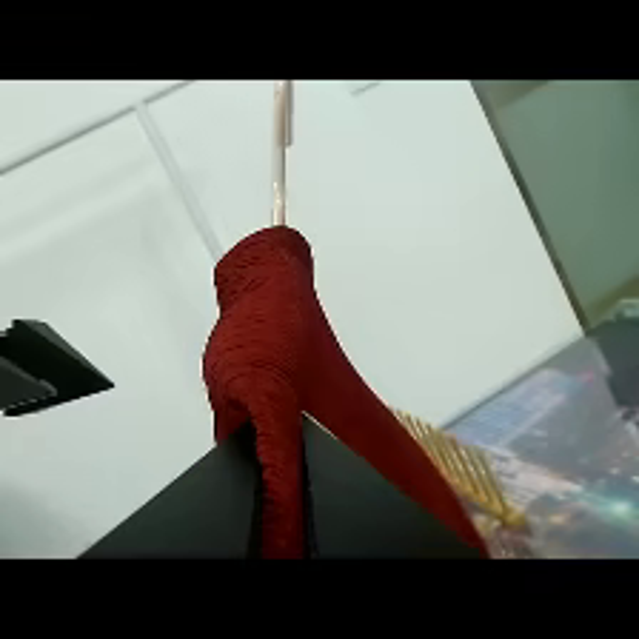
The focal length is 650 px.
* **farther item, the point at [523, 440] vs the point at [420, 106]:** the point at [420, 106]
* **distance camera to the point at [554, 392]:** 1.14 m
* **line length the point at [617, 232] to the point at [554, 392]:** 0.69 m
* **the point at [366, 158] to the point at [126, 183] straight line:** 0.47 m
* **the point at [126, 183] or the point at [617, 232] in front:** the point at [126, 183]
